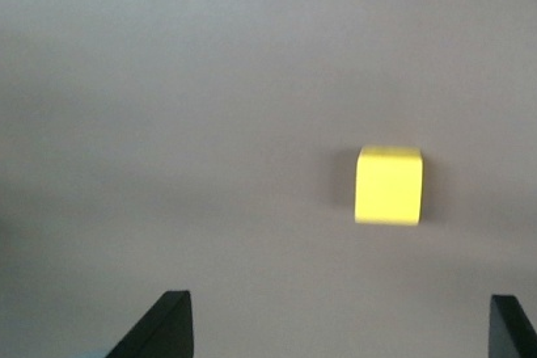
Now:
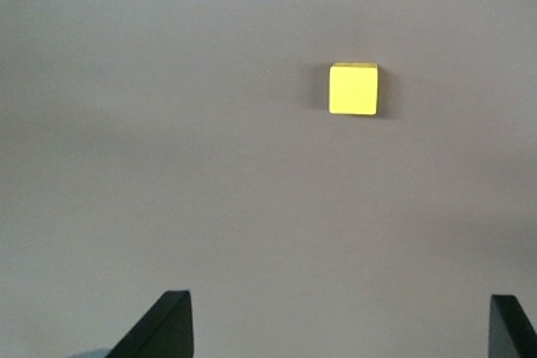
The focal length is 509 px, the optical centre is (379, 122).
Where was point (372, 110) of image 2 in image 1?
[414, 216]
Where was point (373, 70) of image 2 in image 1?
[417, 162]
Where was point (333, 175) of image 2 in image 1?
[358, 291]
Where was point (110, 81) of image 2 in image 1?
[74, 167]
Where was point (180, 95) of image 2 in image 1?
[161, 185]
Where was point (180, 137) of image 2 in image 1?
[160, 238]
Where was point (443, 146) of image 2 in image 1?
[504, 255]
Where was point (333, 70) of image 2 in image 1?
[362, 159]
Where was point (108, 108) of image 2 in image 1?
[70, 200]
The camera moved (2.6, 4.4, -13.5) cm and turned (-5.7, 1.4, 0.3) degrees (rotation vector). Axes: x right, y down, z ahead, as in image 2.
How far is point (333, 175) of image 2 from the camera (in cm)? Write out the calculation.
Match in image 1: (358, 291)
Lens distortion: small
Corrected for the turn = (358, 291) rotated by (5.7, -1.4, -0.3) degrees = (347, 237)
Parallax in y = 237 − 175 = 62 px
Pixels from centre = 237 − 122 = 115 px
Depth = (focal length × move down − pixels from centre × move ahead) / parallax = (509 × 4.4 − 115 × (-13.5)) / 62 = (2239.6 − (-1552.5)) / 62 = 3792.1 / 62 = 61.2 cm
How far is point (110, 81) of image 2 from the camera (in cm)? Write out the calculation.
Match in image 1: (74, 167)
Lens distortion: small
Corrected for the turn = (74, 167) rotated by (5.7, -1.4, -0.3) degrees = (58, 118)
Parallax in x = 58 − 110 = -52 px
Pixels from centre = 58 − 379 = -321 px
Depth = (focal length × move right − pixels from centre × move ahead) / parallax = (509 × 2.6 − (-321) × (-13.5)) / (-52) = (1323.4 − 4333.5) / (-52) = -3010.1 / (-52) = 57.9 cm
